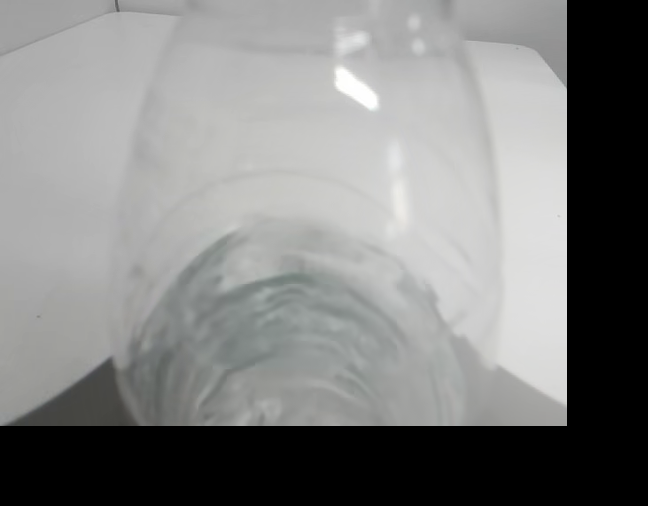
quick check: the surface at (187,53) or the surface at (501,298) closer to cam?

the surface at (501,298)

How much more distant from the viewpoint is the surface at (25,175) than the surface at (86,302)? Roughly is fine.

83 mm

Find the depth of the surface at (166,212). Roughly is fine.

252 mm

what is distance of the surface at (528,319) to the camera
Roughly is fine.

194 mm

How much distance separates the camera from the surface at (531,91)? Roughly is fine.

405 mm

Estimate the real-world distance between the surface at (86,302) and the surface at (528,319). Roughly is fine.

198 mm

